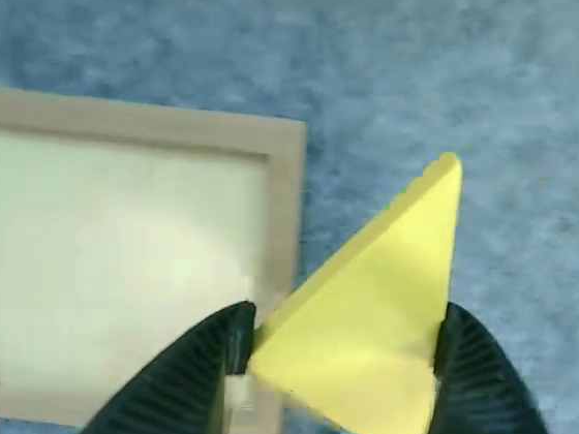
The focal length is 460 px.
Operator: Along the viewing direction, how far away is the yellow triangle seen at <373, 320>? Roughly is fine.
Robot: About 110mm from the camera.
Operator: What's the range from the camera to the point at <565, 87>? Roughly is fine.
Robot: 138mm.
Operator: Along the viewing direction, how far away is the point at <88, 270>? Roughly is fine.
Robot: It's about 162mm away.
